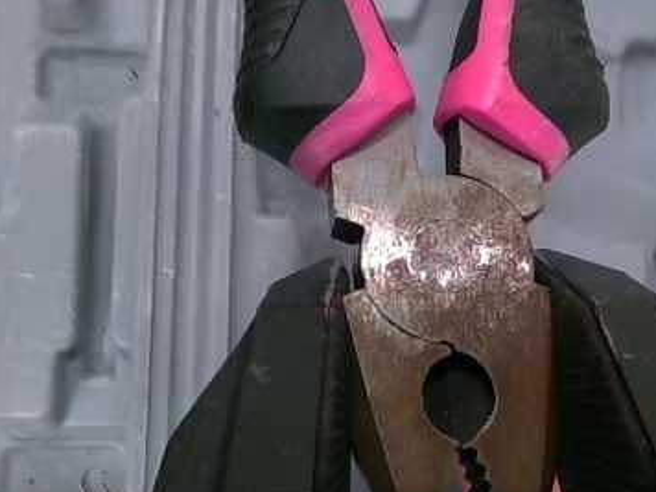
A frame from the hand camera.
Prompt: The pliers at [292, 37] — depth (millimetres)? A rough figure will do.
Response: 89

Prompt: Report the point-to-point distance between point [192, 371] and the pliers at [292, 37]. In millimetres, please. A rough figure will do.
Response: 84

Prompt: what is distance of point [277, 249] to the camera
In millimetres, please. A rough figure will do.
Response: 158

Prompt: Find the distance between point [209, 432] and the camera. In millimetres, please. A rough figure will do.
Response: 66

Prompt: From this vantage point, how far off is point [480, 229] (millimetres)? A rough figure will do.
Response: 88

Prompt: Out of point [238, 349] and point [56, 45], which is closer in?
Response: point [238, 349]

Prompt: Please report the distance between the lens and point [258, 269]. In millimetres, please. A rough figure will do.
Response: 157

